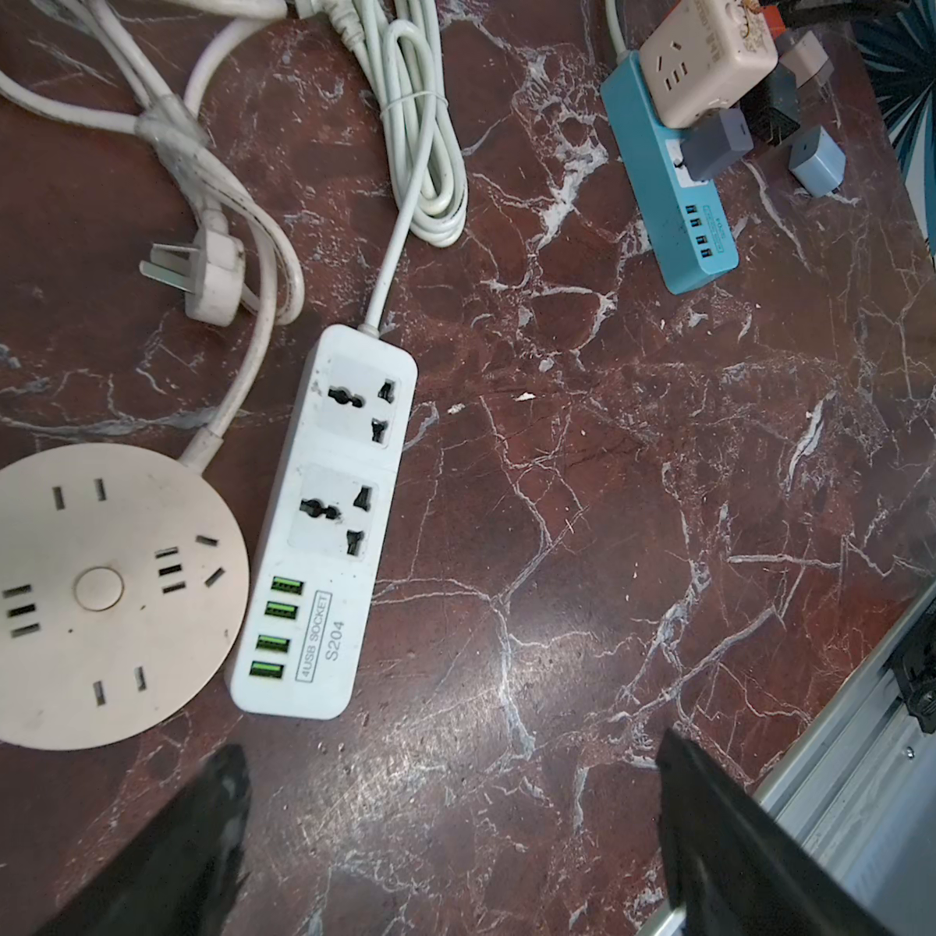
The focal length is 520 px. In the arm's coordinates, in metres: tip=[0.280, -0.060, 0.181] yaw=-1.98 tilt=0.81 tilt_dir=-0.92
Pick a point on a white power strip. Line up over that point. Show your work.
White power strip: pixel (294, 668)
Going straight down, the gripper lands at: (301, 666)
Error right in the picture: about -0.003 m
Error up in the picture: about 0.000 m
Picture right, in the arm's axes = (cos(yaw), sin(yaw)) = (cos(-1.98), sin(-1.98)) = (-0.398, -0.917)
Picture up, in the arm's axes = (-sin(yaw), cos(yaw)) = (0.917, -0.398)
Move = error right * picture right + error up * picture up = -0.003 * (-0.398, -0.917) + 0.000 * (0.917, -0.398) = (0.001, 0.003) m
Goal = tip + move = (0.280, -0.060) + (0.001, 0.003) = (0.281, -0.057) m
Distance to move = sqrt(0.001^2 + 0.003^2) = 0.003 m
Lined up to begin with (within 0.02 m)? 0.003 < 0.02, so yes
